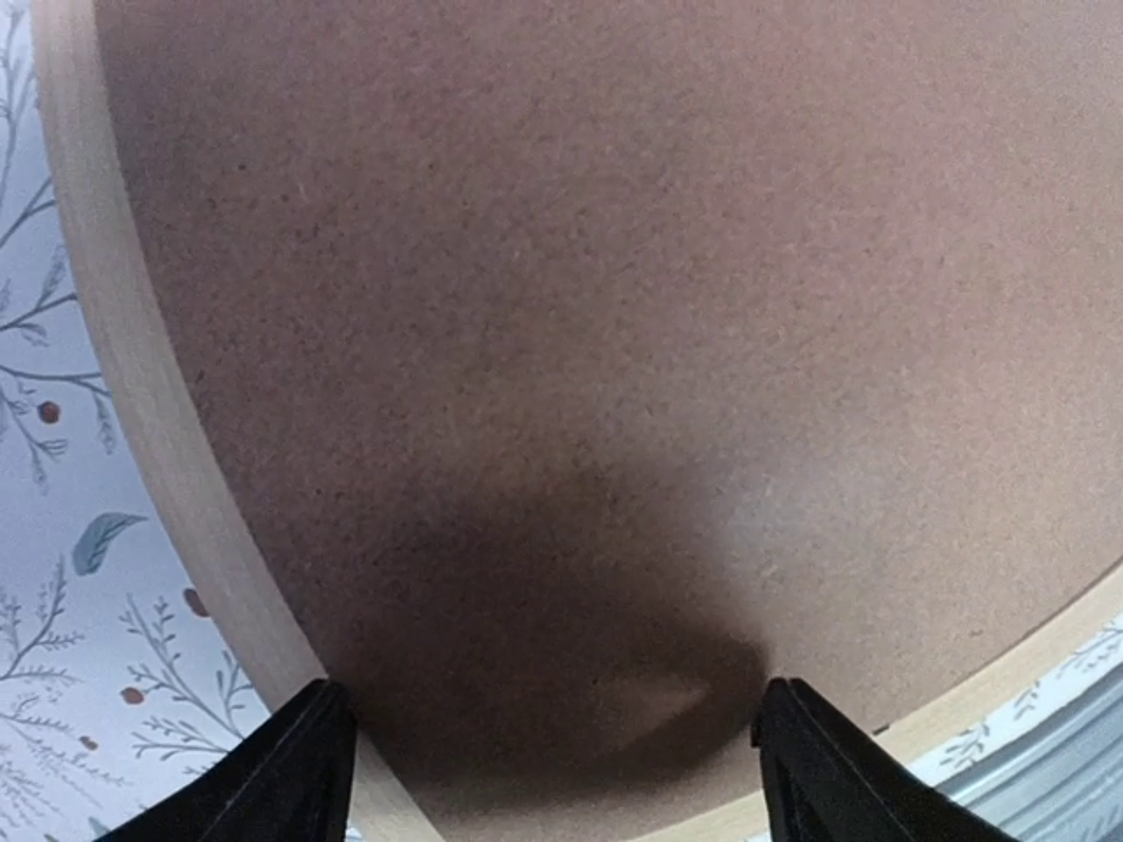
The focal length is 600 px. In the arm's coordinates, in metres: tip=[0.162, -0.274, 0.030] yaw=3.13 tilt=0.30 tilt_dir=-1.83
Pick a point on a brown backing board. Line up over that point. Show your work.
Brown backing board: pixel (825, 448)
Going straight down, the gripper lands at: (553, 676)
Gap right in the image ≈ 0.052 m
Gap up in the image ≈ 0.043 m
Image right, in the arm's axes = (cos(yaw), sin(yaw)) = (cos(3.13), sin(3.13)) = (-1.000, 0.012)
Image up, in the arm's axes = (-sin(yaw), cos(yaw)) = (-0.012, -1.000)
Move = gap right × image right + gap up × image up = 0.052 × (-1.000, 0.012) + 0.043 × (-0.012, -1.000) = (-0.053, -0.042) m
Goal = tip + move = (0.162, -0.274) + (-0.053, -0.042) = (0.109, -0.316) m
Distance to move = √((-0.053)² + (-0.042)²) = 0.068 m
Lined up already (within 0.02 m)? 0.068 ≥ 0.02, so no
